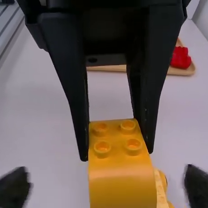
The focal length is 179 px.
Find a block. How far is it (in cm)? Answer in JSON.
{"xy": [122, 181], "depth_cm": 8.3}
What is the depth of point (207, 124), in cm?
39.8
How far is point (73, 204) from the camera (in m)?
0.27
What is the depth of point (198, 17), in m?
0.74
